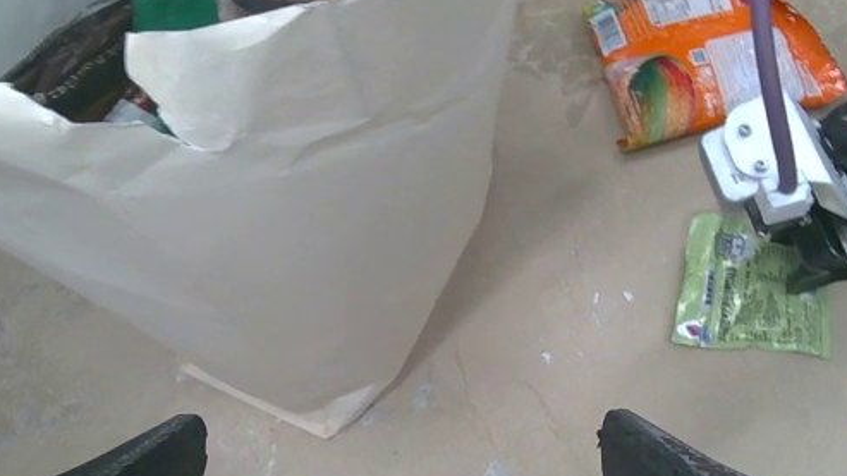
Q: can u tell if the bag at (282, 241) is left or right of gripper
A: left
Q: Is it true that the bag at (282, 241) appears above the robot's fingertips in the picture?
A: yes
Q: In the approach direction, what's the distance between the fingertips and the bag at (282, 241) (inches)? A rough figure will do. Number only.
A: 5
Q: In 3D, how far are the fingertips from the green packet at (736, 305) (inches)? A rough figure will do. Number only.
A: 15
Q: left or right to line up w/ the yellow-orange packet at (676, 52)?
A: right
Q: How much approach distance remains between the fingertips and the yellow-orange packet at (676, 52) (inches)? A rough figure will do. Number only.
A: 15
